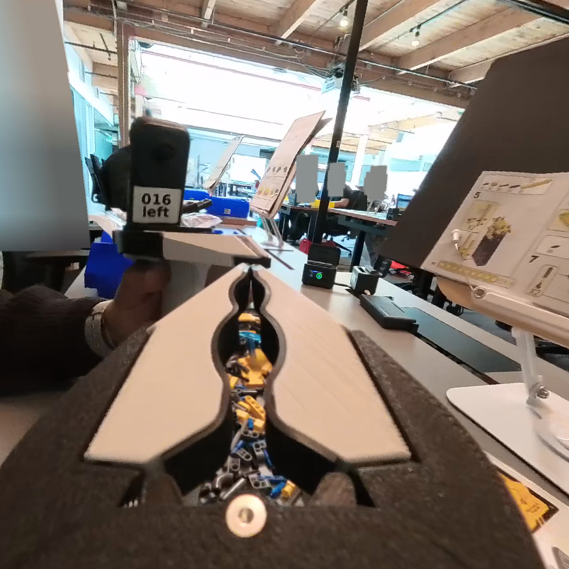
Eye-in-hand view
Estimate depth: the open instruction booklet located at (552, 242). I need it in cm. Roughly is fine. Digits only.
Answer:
33
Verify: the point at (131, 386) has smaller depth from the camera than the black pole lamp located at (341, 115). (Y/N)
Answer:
Y
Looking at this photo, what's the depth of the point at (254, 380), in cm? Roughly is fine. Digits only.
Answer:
38
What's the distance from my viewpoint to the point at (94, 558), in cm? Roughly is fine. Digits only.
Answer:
4
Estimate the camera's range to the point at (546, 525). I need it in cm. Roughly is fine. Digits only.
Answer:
27
